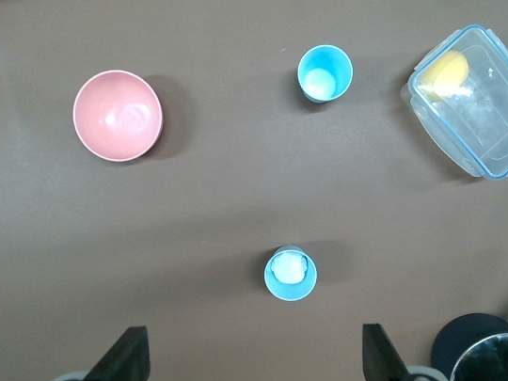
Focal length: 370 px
how far from the pale cup at (292, 273) are the gripper tips right now

42.4 cm

